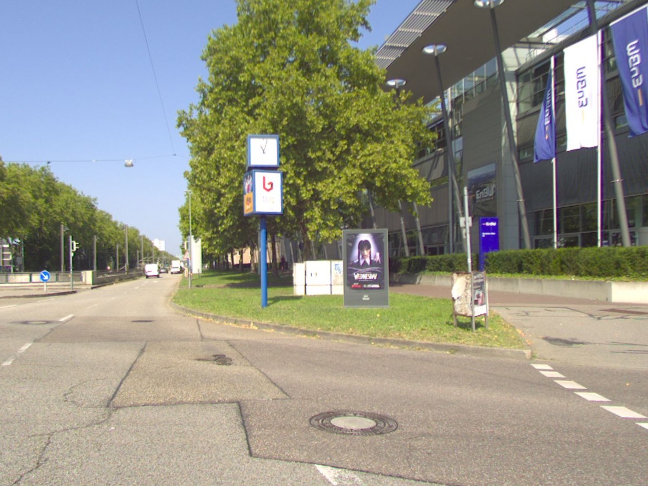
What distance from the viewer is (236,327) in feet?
46.0

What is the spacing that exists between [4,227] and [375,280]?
221 ft

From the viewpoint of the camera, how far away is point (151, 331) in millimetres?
12323

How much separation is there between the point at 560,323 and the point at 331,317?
5463 mm

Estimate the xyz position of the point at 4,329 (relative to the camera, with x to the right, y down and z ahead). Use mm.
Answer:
(-7187, 1897, 11567)

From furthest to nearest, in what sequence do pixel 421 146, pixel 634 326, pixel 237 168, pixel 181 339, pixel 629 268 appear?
1. pixel 421 146
2. pixel 237 168
3. pixel 629 268
4. pixel 634 326
5. pixel 181 339

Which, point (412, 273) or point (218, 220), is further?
point (412, 273)

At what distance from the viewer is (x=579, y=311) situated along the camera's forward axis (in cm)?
1602

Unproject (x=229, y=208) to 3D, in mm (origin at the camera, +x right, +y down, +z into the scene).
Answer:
(-4946, -1756, 28196)

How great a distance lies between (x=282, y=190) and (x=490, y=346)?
907 cm

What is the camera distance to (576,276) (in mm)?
21918

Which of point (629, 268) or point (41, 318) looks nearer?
point (41, 318)

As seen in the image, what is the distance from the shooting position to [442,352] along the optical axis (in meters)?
10.1

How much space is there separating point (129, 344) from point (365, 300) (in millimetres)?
8430

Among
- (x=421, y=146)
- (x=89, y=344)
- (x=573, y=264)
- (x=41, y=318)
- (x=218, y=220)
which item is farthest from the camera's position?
(x=421, y=146)

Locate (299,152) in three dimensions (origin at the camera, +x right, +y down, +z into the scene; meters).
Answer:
(-1.24, -4.40, 27.52)

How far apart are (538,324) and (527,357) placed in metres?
4.41

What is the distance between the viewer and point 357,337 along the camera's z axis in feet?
37.2

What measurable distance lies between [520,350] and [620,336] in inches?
130

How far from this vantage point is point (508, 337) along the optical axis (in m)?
10.6

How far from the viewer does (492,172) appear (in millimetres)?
47416

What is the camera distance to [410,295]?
2470cm

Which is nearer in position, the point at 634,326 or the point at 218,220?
the point at 634,326
